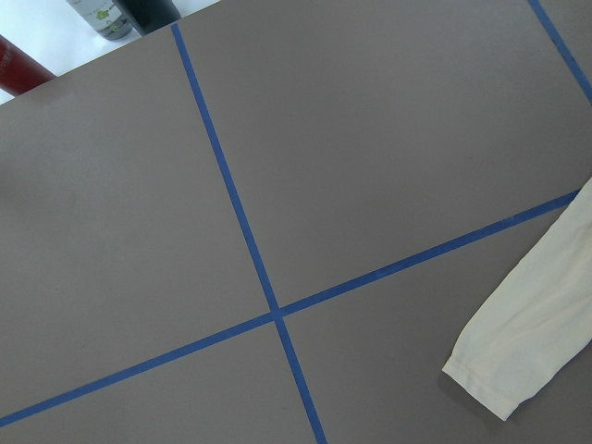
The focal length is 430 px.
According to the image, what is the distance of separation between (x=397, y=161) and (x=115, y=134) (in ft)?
1.15

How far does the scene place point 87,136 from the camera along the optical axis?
21.63 inches

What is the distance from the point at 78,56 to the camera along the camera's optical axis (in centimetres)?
69.0

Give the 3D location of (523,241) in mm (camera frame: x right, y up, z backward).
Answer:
(232, -18, -440)

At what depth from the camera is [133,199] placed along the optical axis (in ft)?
1.71

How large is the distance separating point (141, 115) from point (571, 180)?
0.50 meters

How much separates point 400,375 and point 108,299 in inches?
13.30

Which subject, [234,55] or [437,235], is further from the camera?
[234,55]

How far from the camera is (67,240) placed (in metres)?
0.53

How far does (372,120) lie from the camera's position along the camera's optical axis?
0.49 m

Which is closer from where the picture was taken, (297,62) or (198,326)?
(198,326)

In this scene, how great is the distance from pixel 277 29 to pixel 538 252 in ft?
1.29

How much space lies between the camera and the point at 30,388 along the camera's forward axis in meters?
0.50

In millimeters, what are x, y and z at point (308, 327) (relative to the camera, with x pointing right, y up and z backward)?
(13, -110, -459)

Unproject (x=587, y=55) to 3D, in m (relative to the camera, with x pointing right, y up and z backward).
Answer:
(0.316, 0.183, -0.464)

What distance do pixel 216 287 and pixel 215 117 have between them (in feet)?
0.67

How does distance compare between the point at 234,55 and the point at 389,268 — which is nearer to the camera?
the point at 389,268

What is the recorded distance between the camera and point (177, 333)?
1.578ft

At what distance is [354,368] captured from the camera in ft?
1.46

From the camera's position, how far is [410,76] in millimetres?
493

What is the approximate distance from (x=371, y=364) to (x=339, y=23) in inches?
15.60
